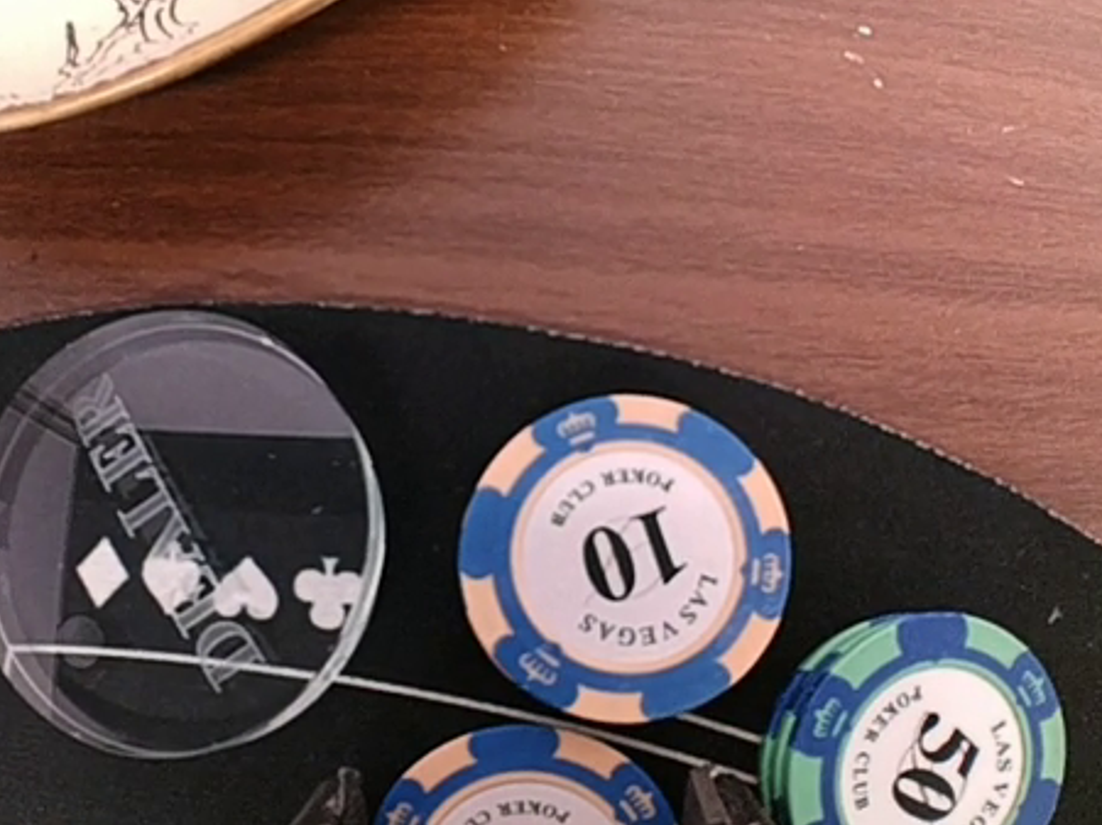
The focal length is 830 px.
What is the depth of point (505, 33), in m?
0.14
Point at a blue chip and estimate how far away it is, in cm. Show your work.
Pixel: (623, 549)
Edges: (509, 443), (741, 675)
Size in pixels = sqrt((741 - 509)^2 + (675 - 443)^2) = 328 px
Real size: about 3.9 cm
Depth = focal length * real size / size in pixels = 830 * 3.9 / 328 = 9.9 cm
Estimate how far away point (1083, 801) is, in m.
0.09
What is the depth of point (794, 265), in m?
0.12
